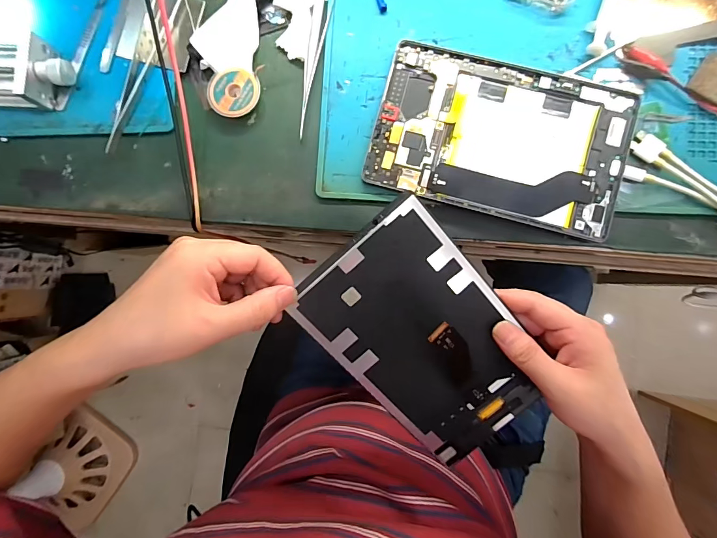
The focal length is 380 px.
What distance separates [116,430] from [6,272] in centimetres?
51.7

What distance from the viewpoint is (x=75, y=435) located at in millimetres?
1070

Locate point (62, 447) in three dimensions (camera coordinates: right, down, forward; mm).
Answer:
(-823, 496, 1055)

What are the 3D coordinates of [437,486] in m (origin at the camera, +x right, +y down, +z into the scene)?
(0.077, 0.213, 0.368)

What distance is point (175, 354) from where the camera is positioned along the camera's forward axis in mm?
235

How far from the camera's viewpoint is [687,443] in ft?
3.062

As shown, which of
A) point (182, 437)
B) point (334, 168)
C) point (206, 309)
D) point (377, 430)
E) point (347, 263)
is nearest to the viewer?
point (206, 309)

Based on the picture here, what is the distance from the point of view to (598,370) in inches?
10.09

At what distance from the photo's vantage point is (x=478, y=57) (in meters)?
0.319

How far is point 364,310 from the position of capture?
0.920ft

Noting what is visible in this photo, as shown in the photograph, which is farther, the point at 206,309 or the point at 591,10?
the point at 591,10

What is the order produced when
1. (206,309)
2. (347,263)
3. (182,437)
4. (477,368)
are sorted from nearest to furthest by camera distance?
(206,309)
(347,263)
(477,368)
(182,437)

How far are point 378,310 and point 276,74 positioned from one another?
23.1 cm

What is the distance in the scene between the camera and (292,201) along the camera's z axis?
334mm

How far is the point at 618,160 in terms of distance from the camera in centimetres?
30.7

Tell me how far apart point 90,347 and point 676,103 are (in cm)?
47.6

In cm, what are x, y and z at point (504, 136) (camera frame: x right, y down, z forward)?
(12.4, -11.2, 31.6)

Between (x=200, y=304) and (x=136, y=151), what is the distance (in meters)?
0.196

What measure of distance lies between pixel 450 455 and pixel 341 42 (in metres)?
0.369

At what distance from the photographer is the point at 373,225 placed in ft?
0.875

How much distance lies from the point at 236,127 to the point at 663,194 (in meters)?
0.369

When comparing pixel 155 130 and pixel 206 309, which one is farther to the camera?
pixel 155 130

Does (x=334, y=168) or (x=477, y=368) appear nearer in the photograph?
(x=477, y=368)
